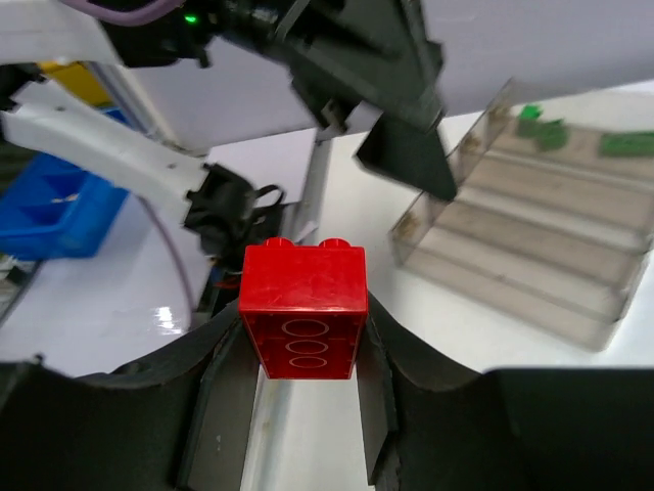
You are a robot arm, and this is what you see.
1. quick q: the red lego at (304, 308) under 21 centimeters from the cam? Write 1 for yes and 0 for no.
1
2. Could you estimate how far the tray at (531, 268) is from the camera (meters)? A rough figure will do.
Approx. 0.44 meters.
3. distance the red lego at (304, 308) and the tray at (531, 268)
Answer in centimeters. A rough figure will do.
Approx. 42 centimeters.
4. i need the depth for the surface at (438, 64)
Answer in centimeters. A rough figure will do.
Approx. 28 centimeters.
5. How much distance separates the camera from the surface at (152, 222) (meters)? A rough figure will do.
Approx. 0.71 meters.
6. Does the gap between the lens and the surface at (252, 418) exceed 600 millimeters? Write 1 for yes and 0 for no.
0
